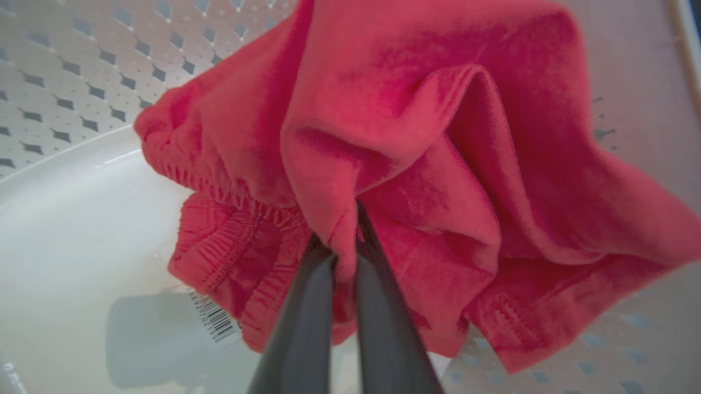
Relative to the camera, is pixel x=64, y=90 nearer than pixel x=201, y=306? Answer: Yep
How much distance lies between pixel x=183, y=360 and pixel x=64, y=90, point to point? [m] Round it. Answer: About 0.13m
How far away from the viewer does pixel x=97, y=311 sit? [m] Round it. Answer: About 0.12m
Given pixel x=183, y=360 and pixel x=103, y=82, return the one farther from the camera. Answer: Pixel x=183, y=360
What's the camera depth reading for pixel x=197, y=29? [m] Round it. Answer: About 0.10m
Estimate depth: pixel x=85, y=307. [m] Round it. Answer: About 0.12m
